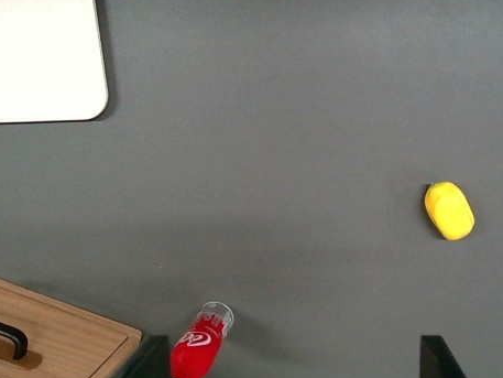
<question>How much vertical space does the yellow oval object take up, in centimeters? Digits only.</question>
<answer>4.3</answer>
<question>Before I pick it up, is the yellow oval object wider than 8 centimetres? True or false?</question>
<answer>False</answer>
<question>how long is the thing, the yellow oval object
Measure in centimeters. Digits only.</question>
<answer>7.7</answer>
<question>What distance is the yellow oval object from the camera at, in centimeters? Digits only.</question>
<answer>53.9</answer>
